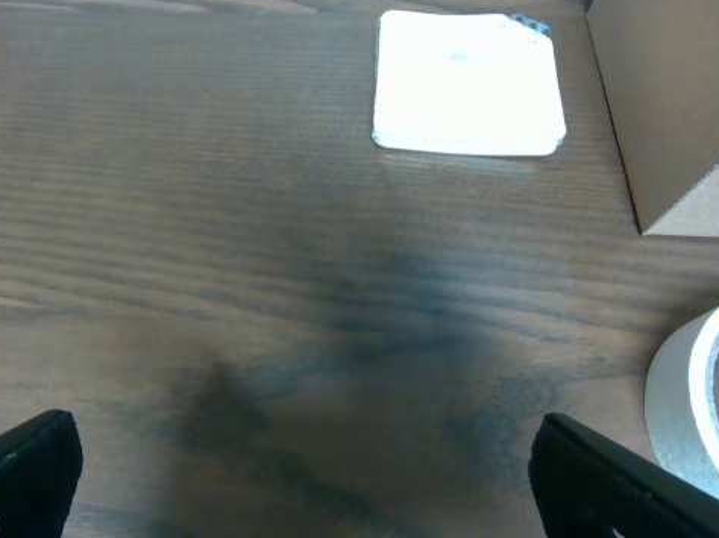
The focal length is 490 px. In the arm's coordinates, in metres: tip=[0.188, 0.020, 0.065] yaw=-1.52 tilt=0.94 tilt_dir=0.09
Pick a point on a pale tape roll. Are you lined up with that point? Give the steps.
Pale tape roll: pixel (689, 446)
Where the gripper would land, going straight down: (310, 474)
Gap right in the image: about 0.112 m
Gap up in the image: about 0.006 m
Image right, in the arm's axes = (cos(yaw), sin(yaw)) = (cos(-1.52), sin(-1.52)) = (0.051, -0.999)
Image up, in the arm's axes = (-sin(yaw), cos(yaw)) = (0.999, 0.051)
Move = gap right * image right + gap up * image up = 0.112 * (0.051, -0.999) + 0.006 * (0.999, 0.051) = (0.012, -0.112) m
New position = tip + move = (0.188, 0.020) + (0.012, -0.112) = (0.200, -0.092) m
Distance to move = sqrt(0.012^2 + (-0.112)^2) = 0.113 m
Lined up (within 0.02 m)? 0.113 >= 0.02, so no
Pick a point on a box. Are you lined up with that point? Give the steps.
Box: pixel (686, 44)
Where the gripper would land, going straight down: (310, 474)
Gap right in the image: about 0.137 m
Gap up in the image: about 0.139 m
Image right, in the arm's axes = (cos(yaw), sin(yaw)) = (cos(-1.52), sin(-1.52)) = (0.051, -0.999)
Image up, in the arm's axes = (-sin(yaw), cos(yaw)) = (0.999, 0.051)
Move = gap right * image right + gap up * image up = 0.137 * (0.051, -0.999) + 0.139 * (0.999, 0.051) = (0.146, -0.130) m
New position = tip + move = (0.188, 0.020) + (0.146, -0.130) = (0.334, -0.110) m
Distance to move = sqrt(0.146^2 + (-0.130)^2) = 0.195 m
Lined up (within 0.02 m)? 0.195 >= 0.02, so no
